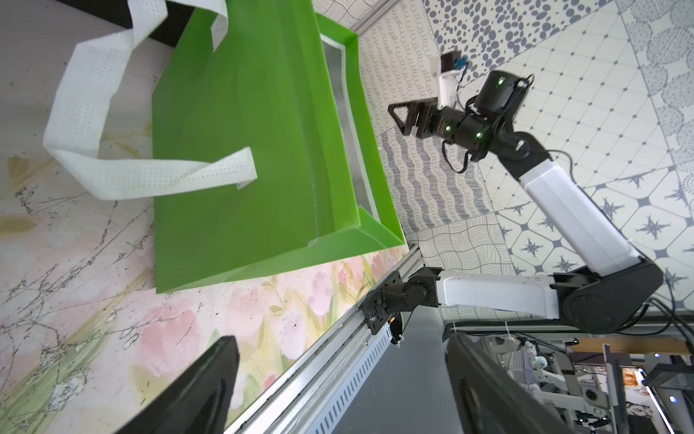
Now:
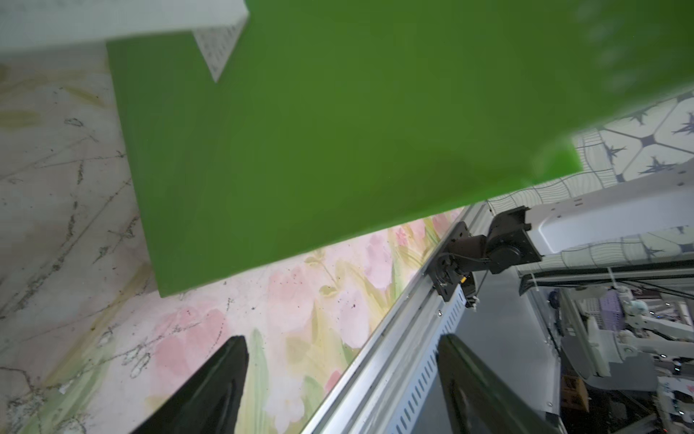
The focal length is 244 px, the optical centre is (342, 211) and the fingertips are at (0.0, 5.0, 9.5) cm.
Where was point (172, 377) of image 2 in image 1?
[151, 354]
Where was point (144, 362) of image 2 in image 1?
[133, 339]
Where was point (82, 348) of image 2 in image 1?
[95, 321]
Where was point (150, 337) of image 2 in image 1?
[140, 322]
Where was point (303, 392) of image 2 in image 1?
[244, 386]
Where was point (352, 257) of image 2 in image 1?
[299, 286]
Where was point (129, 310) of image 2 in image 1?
[130, 300]
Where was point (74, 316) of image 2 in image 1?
[94, 298]
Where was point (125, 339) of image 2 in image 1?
[124, 320]
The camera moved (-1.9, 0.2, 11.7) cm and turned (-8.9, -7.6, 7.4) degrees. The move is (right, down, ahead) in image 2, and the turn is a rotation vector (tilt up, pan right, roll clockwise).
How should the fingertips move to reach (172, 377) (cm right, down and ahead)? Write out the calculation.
In image 1: (151, 354)
Lens distortion: small
With the camera's turn undone = (151, 354) rotated by (8.9, 7.6, -7.4) degrees = (224, 316)
Disparity in y = 316 - 377 = -61 px
Pixels from centre = 316 - 211 = 105 px
Depth = (focal length · move down - pixels from centre · move ahead) / disparity = (244 · 0.2 - 105 · 11.7) / (-61) = (48.8 - 1228.5) / (-61) = -1179.7 / (-61) = 19.3 cm
Right of the camera ≈ -13.5 cm
Down from the camera ≈ 12.3 cm
From the fingertips = (right, down, depth) - fingertips = (-13.5, 12.3, 19.3) - (0.0, 5.0, 9.5) = (-13.5, 7.3, 9.8) cm
Between the fingers? no
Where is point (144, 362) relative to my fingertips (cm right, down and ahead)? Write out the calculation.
In image 1: (133, 339)
Lens distortion: small
With the camera's turn undone = (133, 339) rotated by (8.9, 7.6, -7.4) degrees = (208, 305)
Disparity in x = 208 - 144 = 64 px
Pixels from centre = 208 - 342 = -134 px
Depth = (focal length · move right - pixels from centre · move ahead) / disparity = (244 · (-1.9) - (-134) · 11.7) / 64 = (-463.6 - (-1567.8)) / 64 = 1104.2 / 64 = 17.3 cm
Right of the camera ≈ -14.1 cm
Down from the camera ≈ 10.1 cm
From the fingertips = (right, down, depth) - fingertips = (-14.1, 10.1, 17.3) - (0.0, 5.0, 9.5) = (-14.1, 5.1, 7.8) cm
Between the fingers? no
